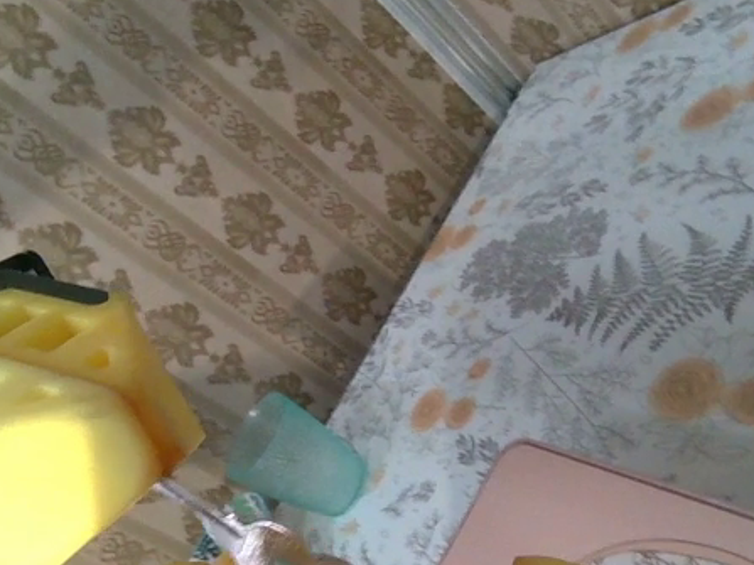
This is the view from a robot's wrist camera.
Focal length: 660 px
The span of the cup @ (285, 456) along its longest direction is 4.3 inches.
In reality, the cup @ (285, 456) is 2.6 inches wide.
